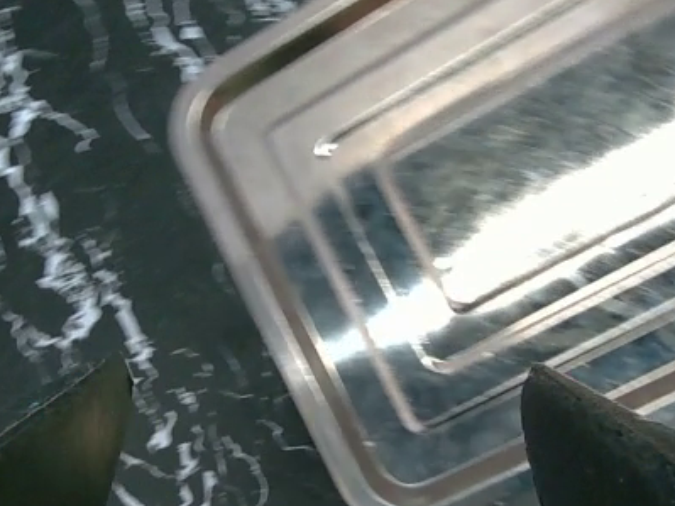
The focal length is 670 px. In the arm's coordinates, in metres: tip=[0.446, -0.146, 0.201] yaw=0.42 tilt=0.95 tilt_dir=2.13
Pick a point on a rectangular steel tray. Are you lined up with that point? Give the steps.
Rectangular steel tray: pixel (569, 136)
Going straight down, the gripper lands at: (396, 354)
Offset right in the image ≈ 0.084 m
Offset up in the image ≈ 0.104 m
Image right, in the arm's axes = (cos(yaw), sin(yaw)) = (cos(0.42), sin(0.42)) = (0.913, 0.408)
Image up, in the arm's axes = (-sin(yaw), cos(yaw)) = (-0.408, 0.913)
Move = offset right · image right + offset up · image up = 0.084 · (0.913, 0.408) + 0.104 · (-0.408, 0.913) = (0.034, 0.129) m
Goal = tip + move = (0.446, -0.146) + (0.034, 0.129) = (0.480, -0.017) m
Distance to move = √(0.034² + 0.129²) = 0.133 m
Lined up (within 0.02 m)? 0.133 ≥ 0.02, so no
